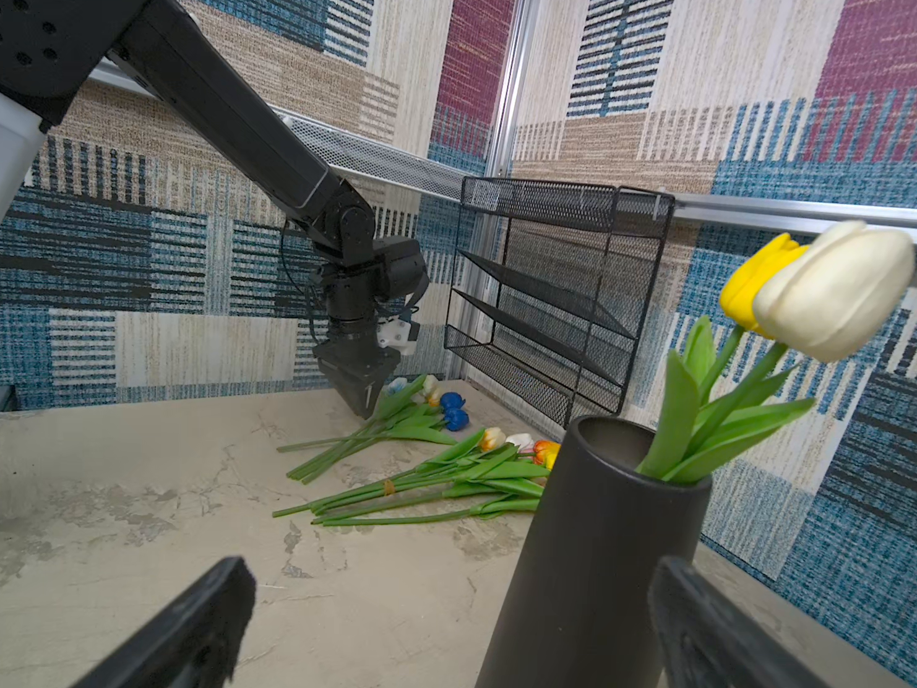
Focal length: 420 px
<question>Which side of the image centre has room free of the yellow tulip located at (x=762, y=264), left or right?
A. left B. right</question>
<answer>A</answer>
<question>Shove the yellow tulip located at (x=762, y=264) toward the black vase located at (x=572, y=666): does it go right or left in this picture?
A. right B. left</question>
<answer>B</answer>
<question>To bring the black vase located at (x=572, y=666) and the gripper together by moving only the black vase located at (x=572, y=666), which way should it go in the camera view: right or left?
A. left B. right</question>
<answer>A</answer>
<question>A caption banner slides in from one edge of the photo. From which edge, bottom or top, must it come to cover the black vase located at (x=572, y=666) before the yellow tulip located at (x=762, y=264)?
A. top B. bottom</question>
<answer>B</answer>
